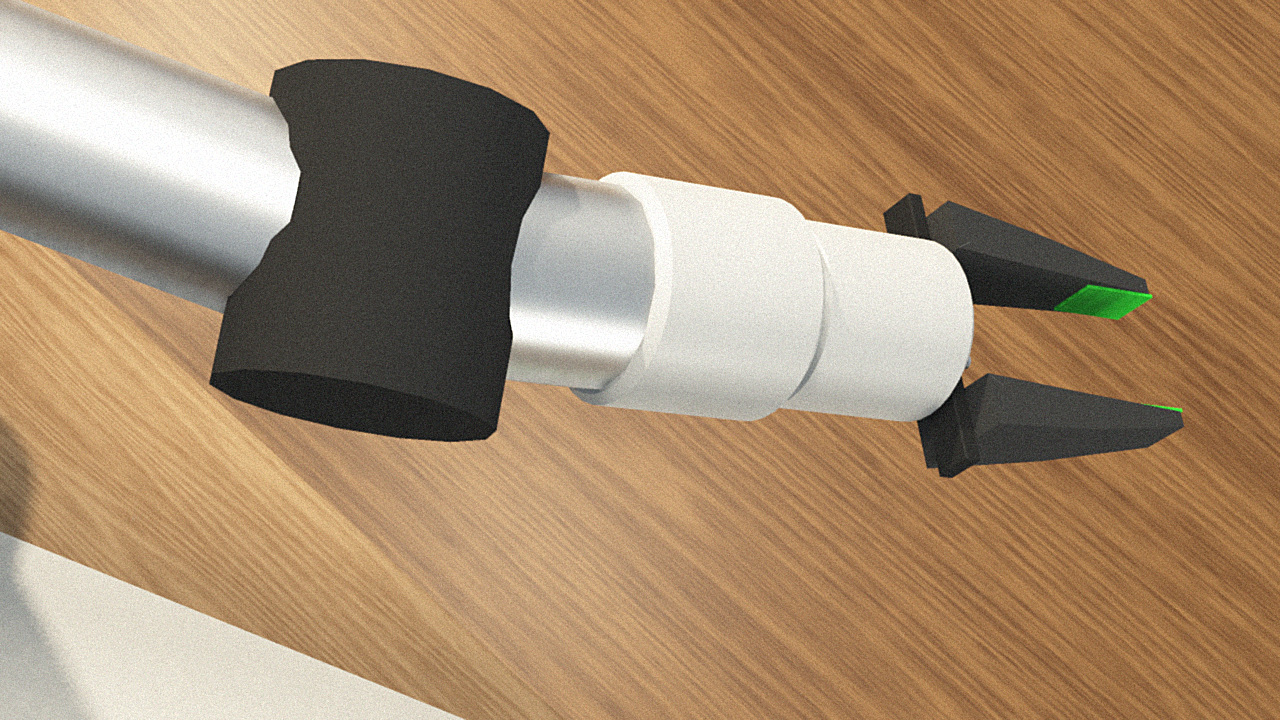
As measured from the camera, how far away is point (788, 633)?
1.764 metres

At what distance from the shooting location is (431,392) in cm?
59.2

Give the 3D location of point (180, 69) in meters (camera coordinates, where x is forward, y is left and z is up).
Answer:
(0.616, 0.123, 0.077)

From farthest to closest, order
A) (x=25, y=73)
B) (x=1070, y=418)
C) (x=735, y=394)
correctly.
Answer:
1. (x=1070, y=418)
2. (x=735, y=394)
3. (x=25, y=73)

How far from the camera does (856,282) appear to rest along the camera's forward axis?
0.684m

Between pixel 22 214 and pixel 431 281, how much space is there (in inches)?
4.33

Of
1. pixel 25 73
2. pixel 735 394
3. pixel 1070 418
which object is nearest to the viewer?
pixel 25 73

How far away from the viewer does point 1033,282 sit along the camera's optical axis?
2.508 feet

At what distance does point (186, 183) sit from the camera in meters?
0.598

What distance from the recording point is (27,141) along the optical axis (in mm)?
595

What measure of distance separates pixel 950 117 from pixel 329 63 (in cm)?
129.4

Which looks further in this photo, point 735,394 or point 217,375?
point 735,394

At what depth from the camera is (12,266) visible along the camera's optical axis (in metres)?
1.046

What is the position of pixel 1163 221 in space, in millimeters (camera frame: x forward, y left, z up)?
(1838, -417, 110)

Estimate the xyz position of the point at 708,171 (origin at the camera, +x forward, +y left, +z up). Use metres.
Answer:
(1.841, -0.055, 0.150)

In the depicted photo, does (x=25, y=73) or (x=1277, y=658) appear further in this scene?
(x=1277, y=658)

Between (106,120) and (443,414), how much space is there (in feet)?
0.380

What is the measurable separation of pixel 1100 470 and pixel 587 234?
48.21 inches

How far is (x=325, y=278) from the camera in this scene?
0.591 metres

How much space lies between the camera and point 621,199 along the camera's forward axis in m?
0.651

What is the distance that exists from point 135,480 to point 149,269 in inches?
17.02

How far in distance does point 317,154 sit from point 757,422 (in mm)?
1214
